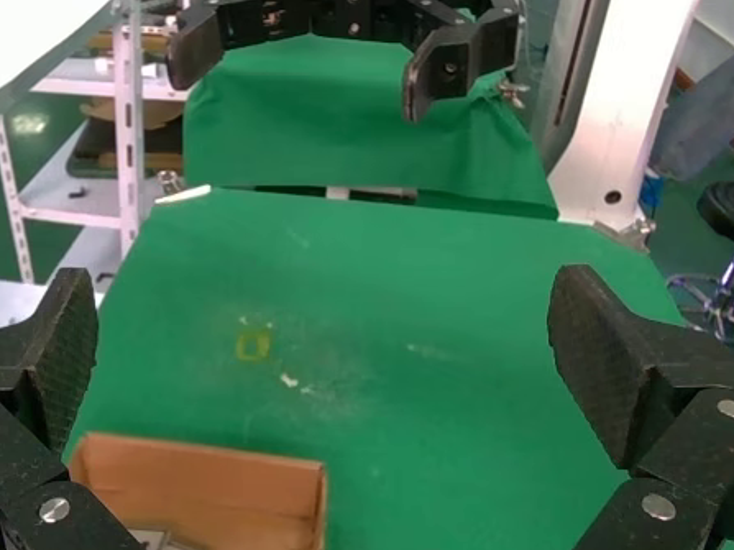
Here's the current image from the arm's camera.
How far off is the spot at (x=130, y=132) from the box at (x=206, y=498)?
(1) 88.5 centimetres (2) 46.4 centimetres (3) 12.8 centimetres (4) 24.3 centimetres
(2) 46.4 centimetres
Depth difference? the spot at (x=130, y=132) vs. the box at (x=206, y=498).
(1) 16.5 centimetres (2) 28.0 centimetres (3) 9.8 centimetres (4) 47.3 centimetres
(2) 28.0 centimetres
Estimate the true distance between the spot at (x=688, y=4) and the spot at (x=114, y=299).
(1) 79.2 centimetres (2) 116.2 centimetres (3) 170.4 centimetres (4) 54.0 centimetres
(3) 170.4 centimetres
closer to camera: the spot at (x=539, y=146) or the spot at (x=99, y=424)?
(1) the spot at (x=99, y=424) (2) the spot at (x=539, y=146)
(1) the spot at (x=99, y=424)
